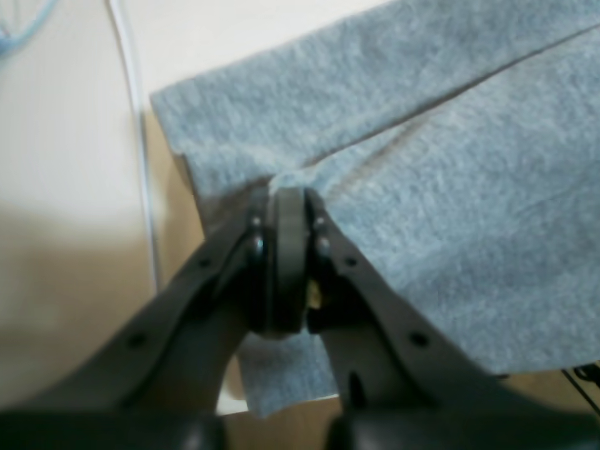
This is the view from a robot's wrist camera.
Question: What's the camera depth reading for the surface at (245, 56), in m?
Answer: Its depth is about 0.169 m.

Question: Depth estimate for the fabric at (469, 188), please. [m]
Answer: The fabric at (469, 188) sits about 0.162 m away.

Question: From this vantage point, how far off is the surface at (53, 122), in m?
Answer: 0.185 m.

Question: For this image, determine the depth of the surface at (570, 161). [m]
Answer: 0.159 m.

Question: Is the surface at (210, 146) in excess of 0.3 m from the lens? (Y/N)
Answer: N

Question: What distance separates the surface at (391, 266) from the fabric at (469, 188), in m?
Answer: roughly 0.051 m

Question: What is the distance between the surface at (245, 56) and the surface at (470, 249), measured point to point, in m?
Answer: It's about 0.146 m.

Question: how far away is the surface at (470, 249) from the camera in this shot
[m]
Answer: Depth: 0.171 m.

